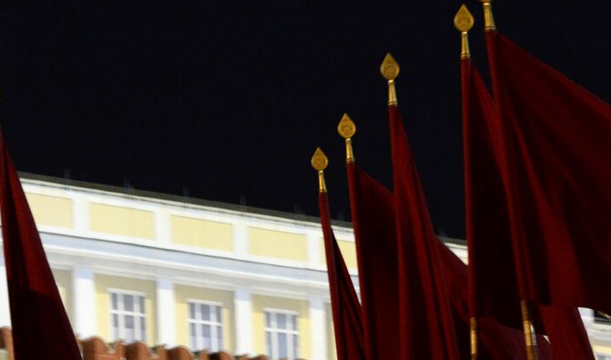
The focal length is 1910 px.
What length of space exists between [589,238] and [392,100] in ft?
7.25

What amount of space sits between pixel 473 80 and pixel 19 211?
2.14 meters

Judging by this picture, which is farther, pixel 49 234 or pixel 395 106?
pixel 49 234

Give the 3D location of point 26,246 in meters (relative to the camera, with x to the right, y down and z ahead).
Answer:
(-1.23, 0.29, 8.43)

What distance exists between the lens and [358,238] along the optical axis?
31.4 ft

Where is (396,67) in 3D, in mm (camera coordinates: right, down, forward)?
(434, -535, 9129)

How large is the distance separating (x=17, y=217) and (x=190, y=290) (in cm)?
1656

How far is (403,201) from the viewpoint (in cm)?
901

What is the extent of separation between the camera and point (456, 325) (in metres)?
9.74

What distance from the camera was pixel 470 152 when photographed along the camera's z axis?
25.3 feet

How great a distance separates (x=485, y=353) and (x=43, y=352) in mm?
2218

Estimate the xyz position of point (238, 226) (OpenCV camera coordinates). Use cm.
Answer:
(-90, 63, 2551)

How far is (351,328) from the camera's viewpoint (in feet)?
32.8

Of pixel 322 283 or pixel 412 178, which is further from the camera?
pixel 322 283

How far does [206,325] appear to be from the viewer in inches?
983

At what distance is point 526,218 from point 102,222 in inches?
681

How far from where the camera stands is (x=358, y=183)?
977 cm

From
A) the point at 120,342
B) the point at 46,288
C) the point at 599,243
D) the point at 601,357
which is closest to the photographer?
the point at 599,243

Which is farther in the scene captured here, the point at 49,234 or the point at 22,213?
the point at 49,234

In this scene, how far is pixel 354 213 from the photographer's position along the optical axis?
952 cm

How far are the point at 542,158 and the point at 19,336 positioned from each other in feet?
8.15

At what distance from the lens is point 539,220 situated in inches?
287

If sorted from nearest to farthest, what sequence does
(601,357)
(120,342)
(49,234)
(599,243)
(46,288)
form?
(599,243), (46,288), (120,342), (49,234), (601,357)
